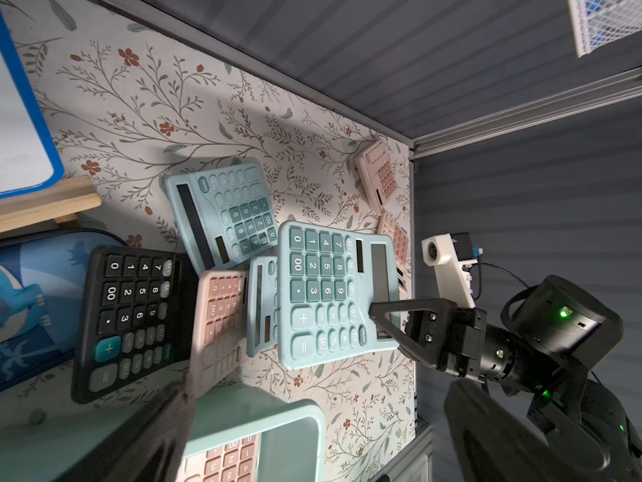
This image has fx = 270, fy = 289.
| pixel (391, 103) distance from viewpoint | 56.9 cm |
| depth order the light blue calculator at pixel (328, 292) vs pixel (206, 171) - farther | pixel (206, 171) |
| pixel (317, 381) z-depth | 47.5 cm |
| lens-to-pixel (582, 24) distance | 20.6 cm |
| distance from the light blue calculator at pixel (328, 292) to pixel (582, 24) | 27.4 cm |
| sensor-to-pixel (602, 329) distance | 25.0 cm |
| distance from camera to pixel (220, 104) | 37.0 cm |
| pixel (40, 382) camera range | 24.6 cm |
